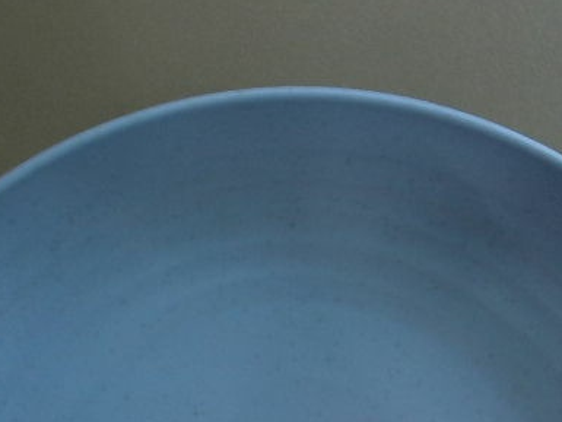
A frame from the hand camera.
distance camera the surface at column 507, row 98 roughly 7.2 inches
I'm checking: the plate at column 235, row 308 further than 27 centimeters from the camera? no
